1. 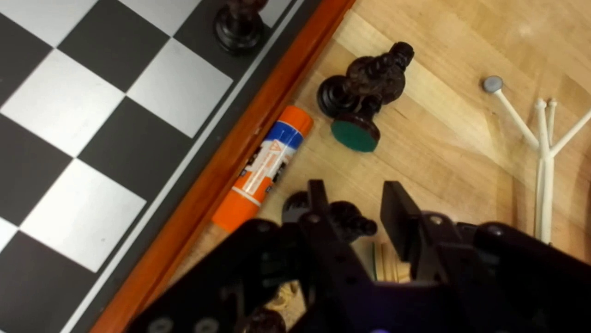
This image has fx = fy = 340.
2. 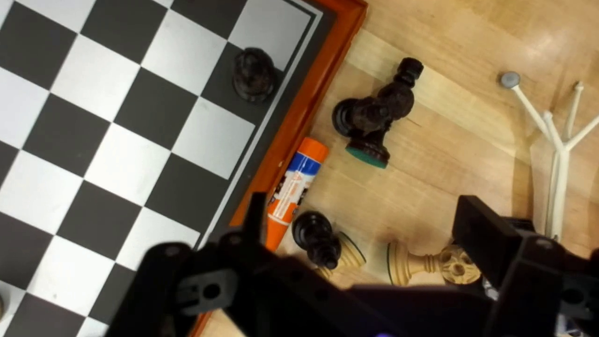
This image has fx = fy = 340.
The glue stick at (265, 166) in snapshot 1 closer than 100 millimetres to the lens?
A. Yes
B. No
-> B
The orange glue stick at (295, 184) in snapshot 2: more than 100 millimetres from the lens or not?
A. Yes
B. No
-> A
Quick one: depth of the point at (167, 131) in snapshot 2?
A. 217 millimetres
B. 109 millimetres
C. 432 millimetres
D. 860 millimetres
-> A
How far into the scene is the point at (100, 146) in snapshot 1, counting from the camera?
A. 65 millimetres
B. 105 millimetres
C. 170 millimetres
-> C
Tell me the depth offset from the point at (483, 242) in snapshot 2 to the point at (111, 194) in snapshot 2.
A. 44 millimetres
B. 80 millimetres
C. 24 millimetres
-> B
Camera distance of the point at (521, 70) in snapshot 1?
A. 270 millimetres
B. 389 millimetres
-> A
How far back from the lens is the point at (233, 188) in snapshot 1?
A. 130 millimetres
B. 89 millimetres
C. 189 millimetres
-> C
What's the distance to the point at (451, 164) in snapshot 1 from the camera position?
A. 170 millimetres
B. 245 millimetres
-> B
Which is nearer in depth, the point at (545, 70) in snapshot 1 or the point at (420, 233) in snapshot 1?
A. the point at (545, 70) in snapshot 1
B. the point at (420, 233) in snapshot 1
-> B
